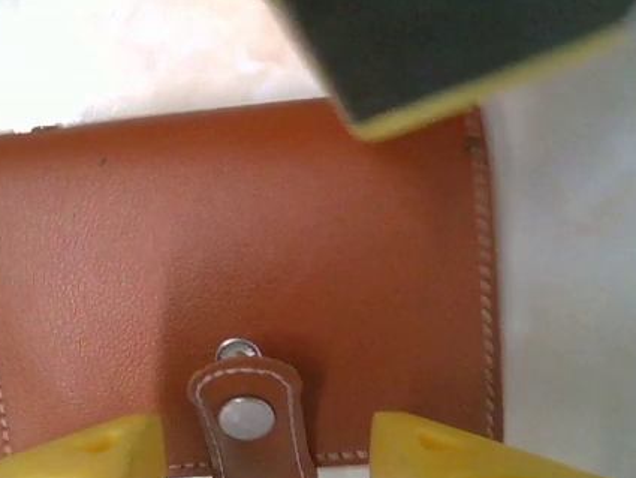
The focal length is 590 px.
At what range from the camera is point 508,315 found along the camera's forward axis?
5.58 inches

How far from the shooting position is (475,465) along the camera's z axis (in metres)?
0.075

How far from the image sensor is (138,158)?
4.40 inches

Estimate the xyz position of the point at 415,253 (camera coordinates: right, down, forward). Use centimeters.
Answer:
(1.9, 0.3, 11.6)

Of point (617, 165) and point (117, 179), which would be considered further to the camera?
point (617, 165)

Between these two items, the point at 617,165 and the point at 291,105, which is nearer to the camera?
the point at 291,105

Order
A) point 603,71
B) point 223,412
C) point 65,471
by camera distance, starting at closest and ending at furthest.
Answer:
point 65,471 → point 223,412 → point 603,71

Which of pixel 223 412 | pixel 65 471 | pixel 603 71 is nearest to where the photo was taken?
pixel 65 471

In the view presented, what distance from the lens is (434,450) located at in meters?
0.080

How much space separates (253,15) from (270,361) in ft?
0.252

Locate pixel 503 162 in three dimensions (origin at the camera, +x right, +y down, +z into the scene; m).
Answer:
(0.042, -0.018, 0.139)

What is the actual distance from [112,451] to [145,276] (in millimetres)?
43

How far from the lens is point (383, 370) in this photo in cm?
12.0

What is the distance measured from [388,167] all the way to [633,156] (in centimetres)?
6.6

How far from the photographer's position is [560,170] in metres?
0.141

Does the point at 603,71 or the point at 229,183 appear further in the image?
the point at 603,71

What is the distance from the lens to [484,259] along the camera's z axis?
4.62 inches

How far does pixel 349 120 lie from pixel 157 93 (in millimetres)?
81

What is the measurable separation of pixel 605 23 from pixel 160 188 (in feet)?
0.256

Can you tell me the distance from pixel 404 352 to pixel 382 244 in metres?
0.022

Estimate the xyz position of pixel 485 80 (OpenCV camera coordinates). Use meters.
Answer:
(0.018, -0.018, 0.066)

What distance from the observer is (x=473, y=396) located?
0.399 feet

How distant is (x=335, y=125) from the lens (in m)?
0.115
